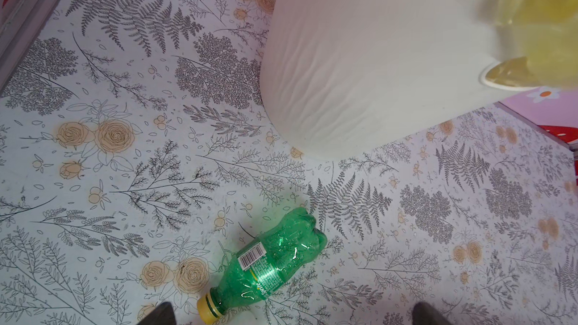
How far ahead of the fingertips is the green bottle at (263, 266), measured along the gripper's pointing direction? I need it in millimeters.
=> Approximately 139mm.
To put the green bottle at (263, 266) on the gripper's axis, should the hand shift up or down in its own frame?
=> The gripper should go down.
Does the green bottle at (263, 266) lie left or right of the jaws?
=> Left, that's it.
